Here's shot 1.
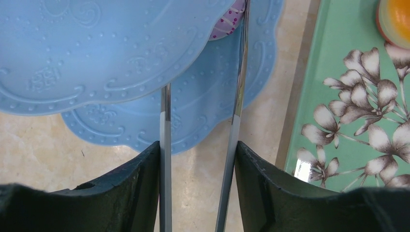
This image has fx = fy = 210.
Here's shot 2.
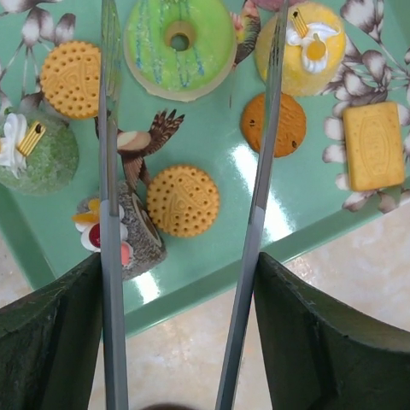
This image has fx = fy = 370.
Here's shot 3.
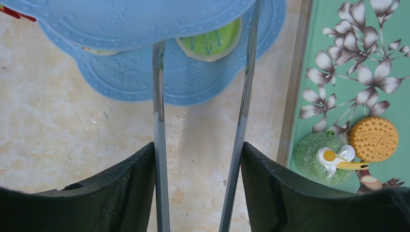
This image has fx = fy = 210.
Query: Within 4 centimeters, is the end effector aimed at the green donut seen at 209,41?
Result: yep
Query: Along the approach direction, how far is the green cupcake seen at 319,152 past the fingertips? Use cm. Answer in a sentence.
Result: The approach depth from the fingertips to the green cupcake seen at 319,152 is about 2.2 centimeters.
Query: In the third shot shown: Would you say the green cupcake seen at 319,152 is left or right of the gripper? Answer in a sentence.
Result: The lateral correction needed for the green cupcake seen at 319,152 is to the right.
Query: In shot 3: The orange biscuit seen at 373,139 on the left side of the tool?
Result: nope
